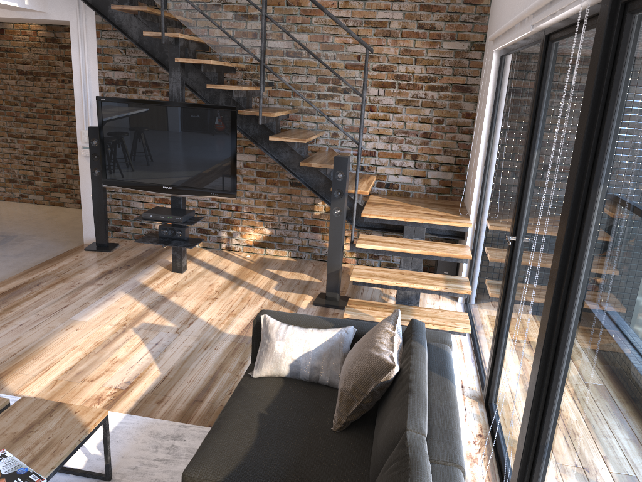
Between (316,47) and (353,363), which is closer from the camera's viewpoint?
(353,363)

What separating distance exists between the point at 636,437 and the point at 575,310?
0.61m

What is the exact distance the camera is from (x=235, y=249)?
227 inches

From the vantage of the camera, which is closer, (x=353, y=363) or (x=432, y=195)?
(x=353, y=363)

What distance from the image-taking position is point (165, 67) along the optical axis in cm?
486

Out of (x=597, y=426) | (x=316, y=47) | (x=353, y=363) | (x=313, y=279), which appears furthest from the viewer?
(x=313, y=279)

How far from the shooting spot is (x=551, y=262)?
88.7 inches

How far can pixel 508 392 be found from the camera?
9.19 feet

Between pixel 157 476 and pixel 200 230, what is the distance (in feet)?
11.6

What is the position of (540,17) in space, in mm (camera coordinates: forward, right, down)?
(2506, 991, -1046)

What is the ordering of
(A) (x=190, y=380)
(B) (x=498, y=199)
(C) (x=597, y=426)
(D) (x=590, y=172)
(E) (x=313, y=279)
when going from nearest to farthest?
1. (C) (x=597, y=426)
2. (D) (x=590, y=172)
3. (A) (x=190, y=380)
4. (B) (x=498, y=199)
5. (E) (x=313, y=279)

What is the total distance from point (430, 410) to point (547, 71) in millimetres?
1713

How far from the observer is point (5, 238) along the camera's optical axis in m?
6.38

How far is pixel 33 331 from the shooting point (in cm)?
379

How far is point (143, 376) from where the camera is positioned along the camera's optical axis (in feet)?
10.8

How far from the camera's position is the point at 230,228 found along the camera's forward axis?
18.7 feet

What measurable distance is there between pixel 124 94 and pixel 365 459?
462 cm

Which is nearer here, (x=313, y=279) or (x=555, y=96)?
(x=555, y=96)

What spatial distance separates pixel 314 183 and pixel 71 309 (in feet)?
7.32

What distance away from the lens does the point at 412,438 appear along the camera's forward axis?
174 cm

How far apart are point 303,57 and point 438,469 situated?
327 cm

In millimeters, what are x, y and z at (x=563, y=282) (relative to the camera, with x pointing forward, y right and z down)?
(1930, 843, 115)

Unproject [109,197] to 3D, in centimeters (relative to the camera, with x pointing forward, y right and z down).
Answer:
(585, -223, -55)
